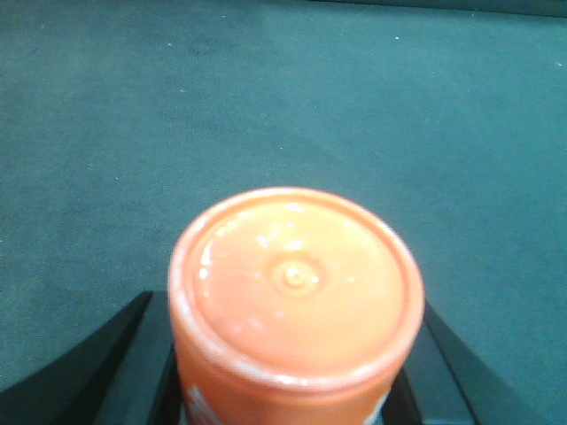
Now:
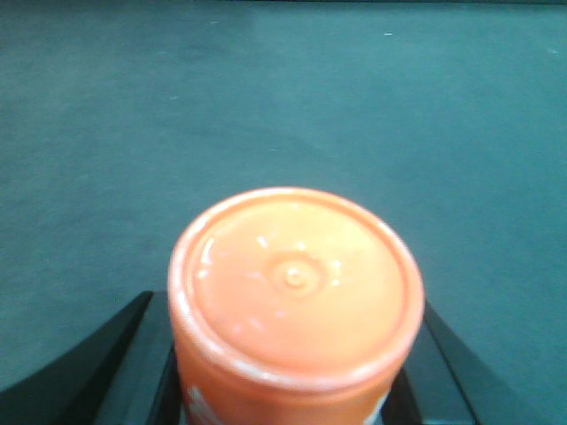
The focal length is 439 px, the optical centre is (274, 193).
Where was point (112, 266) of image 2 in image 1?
[119, 259]
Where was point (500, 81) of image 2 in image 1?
[506, 90]
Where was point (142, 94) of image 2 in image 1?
[150, 85]
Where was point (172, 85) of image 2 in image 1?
[181, 77]
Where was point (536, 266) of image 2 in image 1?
[540, 276]
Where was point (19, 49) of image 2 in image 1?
[25, 32]
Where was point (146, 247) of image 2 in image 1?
[153, 240]
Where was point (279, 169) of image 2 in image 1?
[288, 168]
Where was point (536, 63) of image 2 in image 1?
[541, 75]
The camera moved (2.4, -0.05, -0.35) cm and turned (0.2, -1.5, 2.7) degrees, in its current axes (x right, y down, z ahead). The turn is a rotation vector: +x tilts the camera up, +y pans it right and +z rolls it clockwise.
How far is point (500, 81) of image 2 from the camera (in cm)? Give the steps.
Same point in image 1: (506, 90)
Lens distortion: small
Without the rotation = (506, 90) rotated by (-0.2, 1.5, -2.7) degrees = (516, 79)
Parallax in x = 516 - 500 = 16 px
Pixels from centre = 516 - 274 = 242 px
Depth = (focal length * move right - pixels from centre * move ahead) / parallax = (439 * 2.4 - 242 * (-0.35)) / 16 = (1053.6 - (-84.7)) / 16 = 1138.3 / 16 = 71.1 cm
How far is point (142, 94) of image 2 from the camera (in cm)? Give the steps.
Same point in image 1: (150, 85)
Lens distortion: small
Without the rotation = (150, 85) rotated by (-0.2, 1.5, -2.7) degrees = (158, 93)
Parallax in x = 158 - 142 = 16 px
Pixels from centre = 158 - 274 = -116 px
Depth = (focal length * move right - pixels from centre * move ahead) / parallax = (439 * 2.4 - (-116) * (-0.35)) / 16 = (1053.6 - 40.6) / 16 = 1013 / 16 = 63.3 cm
